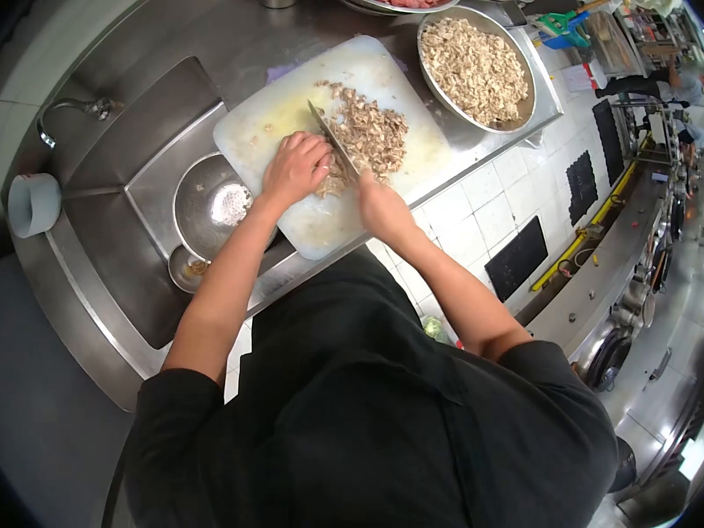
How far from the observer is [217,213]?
2.618 ft

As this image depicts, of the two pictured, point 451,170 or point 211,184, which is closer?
point 451,170

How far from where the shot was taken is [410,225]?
41.7 cm

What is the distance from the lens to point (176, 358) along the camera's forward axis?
0.820 feet

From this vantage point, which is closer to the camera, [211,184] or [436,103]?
[436,103]

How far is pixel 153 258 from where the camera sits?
2.465 ft

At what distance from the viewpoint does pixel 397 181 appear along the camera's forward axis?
52.5 cm

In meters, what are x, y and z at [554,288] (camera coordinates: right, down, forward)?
(1.822, 0.235, 1.933)

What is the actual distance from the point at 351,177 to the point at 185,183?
1.753ft

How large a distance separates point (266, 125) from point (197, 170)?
40.3 centimetres

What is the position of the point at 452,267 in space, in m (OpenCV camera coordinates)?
(0.149, 0.006, 0.382)

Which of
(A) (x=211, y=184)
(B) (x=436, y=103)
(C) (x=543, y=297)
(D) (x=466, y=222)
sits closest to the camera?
(B) (x=436, y=103)

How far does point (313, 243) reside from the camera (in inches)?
20.58

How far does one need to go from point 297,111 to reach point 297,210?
19.2 cm

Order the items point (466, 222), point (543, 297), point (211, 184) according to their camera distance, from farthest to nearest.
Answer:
point (543, 297), point (466, 222), point (211, 184)

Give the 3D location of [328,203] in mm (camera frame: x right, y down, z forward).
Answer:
(-46, -119, 524)

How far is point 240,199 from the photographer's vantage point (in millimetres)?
813

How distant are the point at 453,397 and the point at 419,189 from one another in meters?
0.448

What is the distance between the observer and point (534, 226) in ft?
5.526

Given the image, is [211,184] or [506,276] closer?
[211,184]

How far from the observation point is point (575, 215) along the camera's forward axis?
177.7cm

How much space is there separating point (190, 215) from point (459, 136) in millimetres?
790

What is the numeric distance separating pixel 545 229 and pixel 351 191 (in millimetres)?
1953
